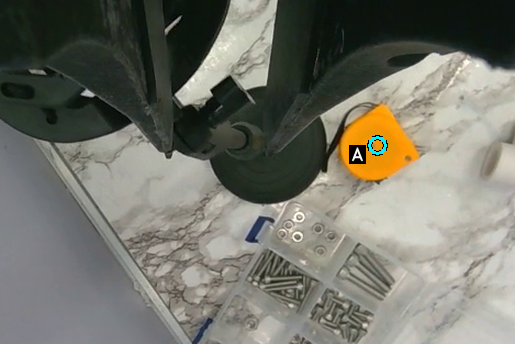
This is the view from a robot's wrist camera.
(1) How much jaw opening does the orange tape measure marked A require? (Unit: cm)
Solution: 5.7
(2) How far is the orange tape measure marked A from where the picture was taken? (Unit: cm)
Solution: 36.9
